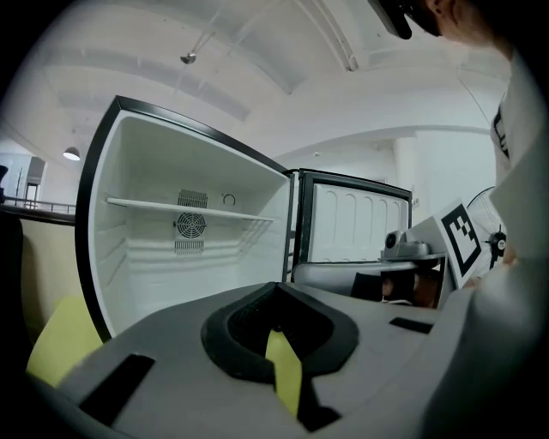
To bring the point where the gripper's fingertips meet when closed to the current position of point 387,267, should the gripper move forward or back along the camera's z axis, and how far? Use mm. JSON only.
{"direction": "back", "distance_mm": 36}

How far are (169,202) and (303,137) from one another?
6.618 feet

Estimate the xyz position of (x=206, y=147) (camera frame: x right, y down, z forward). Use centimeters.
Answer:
(-12.0, -12.5, 19.6)

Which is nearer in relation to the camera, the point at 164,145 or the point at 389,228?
the point at 164,145

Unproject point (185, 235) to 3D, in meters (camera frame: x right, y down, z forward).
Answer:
(-0.258, 0.050, 0.331)

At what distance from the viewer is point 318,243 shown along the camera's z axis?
31.6cm

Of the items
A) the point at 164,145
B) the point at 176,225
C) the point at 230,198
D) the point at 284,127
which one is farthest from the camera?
the point at 284,127

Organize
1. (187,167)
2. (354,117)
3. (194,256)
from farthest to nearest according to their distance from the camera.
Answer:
(354,117) → (194,256) → (187,167)

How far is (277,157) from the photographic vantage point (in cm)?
218.4

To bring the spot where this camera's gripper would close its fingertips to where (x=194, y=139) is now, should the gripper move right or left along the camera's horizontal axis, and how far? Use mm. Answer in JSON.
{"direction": "left", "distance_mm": 139}

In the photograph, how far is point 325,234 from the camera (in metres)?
0.32

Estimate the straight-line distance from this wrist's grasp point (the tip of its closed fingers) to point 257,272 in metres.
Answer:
0.32

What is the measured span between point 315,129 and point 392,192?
1780 millimetres

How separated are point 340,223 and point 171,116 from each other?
1.369 ft

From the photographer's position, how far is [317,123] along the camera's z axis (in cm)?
158.8

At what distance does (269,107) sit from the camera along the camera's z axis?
230.4 centimetres

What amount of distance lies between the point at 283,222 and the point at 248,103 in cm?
337.2

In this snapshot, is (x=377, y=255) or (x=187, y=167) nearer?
(x=187, y=167)

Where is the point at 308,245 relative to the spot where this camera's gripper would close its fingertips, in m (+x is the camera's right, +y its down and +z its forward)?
(0.076, 0.016, 0.203)

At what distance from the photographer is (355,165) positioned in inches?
111.88

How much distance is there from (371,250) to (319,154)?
3.33 metres

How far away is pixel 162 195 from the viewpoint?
0.28 metres

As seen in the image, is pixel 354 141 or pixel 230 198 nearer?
pixel 230 198

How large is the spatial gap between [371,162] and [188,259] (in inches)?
149.11

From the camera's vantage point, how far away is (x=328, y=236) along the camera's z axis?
32.0cm

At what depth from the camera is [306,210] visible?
1.029 ft

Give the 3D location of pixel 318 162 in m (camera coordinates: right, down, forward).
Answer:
(1.141, -1.448, 3.123)
